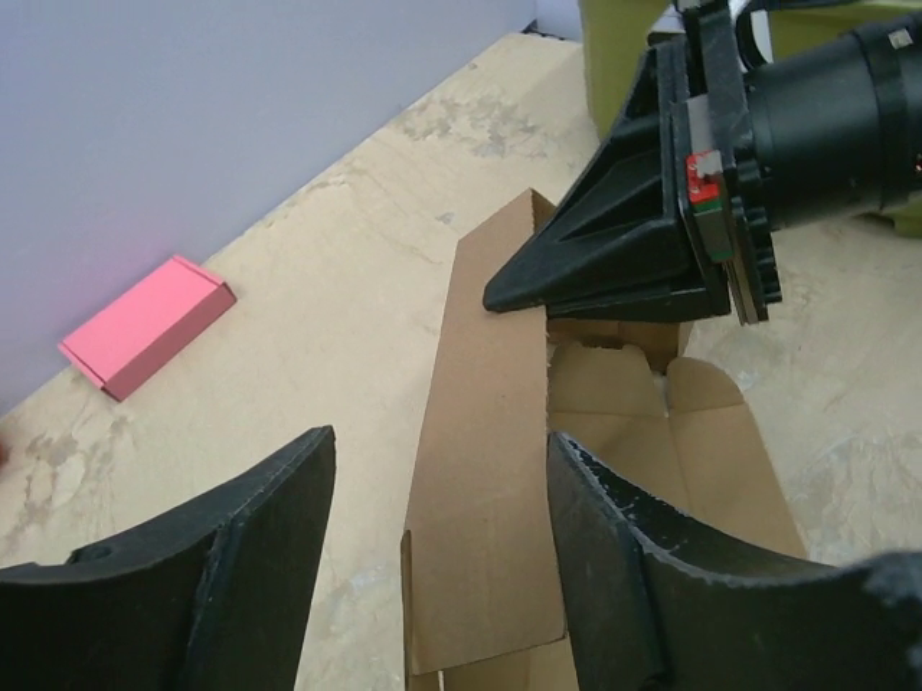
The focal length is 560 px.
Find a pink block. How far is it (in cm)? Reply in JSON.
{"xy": [154, 320], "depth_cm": 47.4}
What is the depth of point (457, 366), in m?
0.217
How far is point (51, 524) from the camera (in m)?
0.396
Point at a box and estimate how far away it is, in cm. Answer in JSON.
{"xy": [484, 622], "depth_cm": 15.7}
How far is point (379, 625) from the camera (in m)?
0.318
